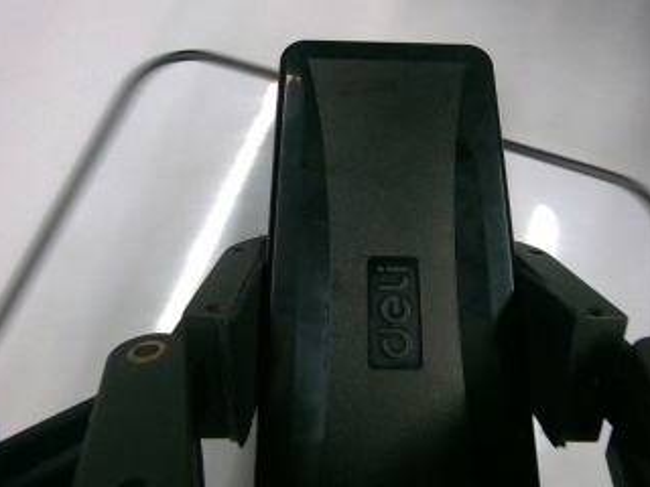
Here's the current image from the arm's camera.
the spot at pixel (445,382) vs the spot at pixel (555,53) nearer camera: the spot at pixel (445,382)
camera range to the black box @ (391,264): 79 millimeters
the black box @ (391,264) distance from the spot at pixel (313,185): 21 millimeters
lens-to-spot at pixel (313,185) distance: 84 millimeters
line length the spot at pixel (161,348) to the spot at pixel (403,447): 40 millimeters
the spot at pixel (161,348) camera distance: 65 millimeters
